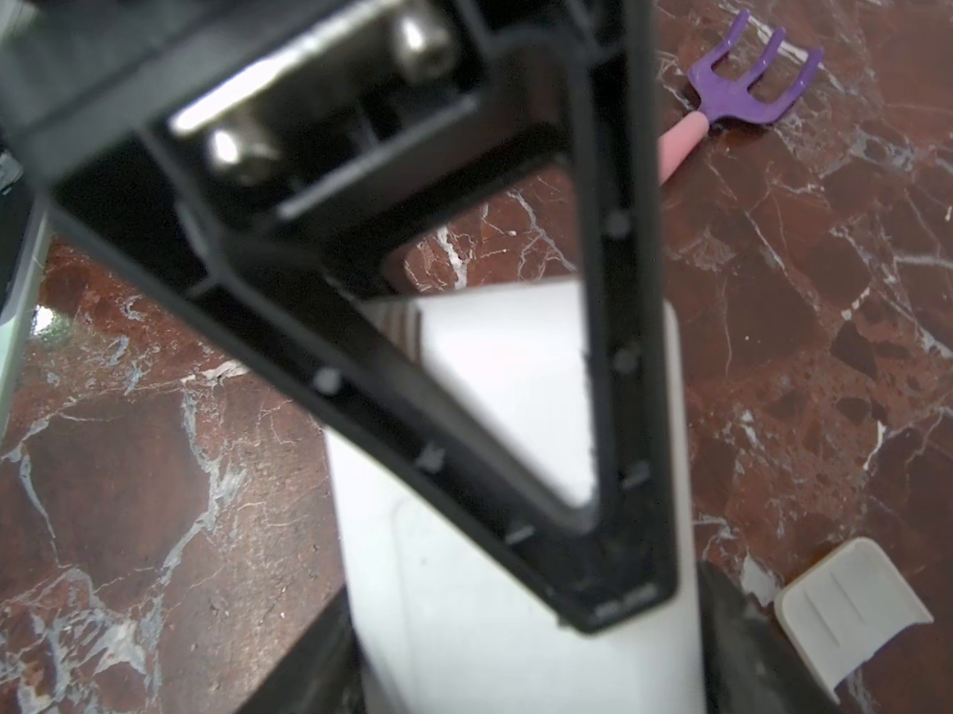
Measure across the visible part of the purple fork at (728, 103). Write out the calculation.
Real size ≈ 5.9 cm
Edges: (689, 68), (750, 123)
Apparent size = √((750 - 689)² + (123 - 68)²) = 82 px
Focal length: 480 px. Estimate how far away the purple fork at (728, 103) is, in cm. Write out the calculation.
Distance from the camera = focal length × real size / apparent size = 480 × 5.9 / 82 = 34.5 cm
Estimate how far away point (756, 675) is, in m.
0.062
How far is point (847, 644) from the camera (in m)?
0.200
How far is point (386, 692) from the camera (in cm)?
7.1
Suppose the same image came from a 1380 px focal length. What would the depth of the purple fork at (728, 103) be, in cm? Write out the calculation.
Distance from the camera = focal length × real size / apparent size = 1380 × 5.9 / 82 = 99.3 cm
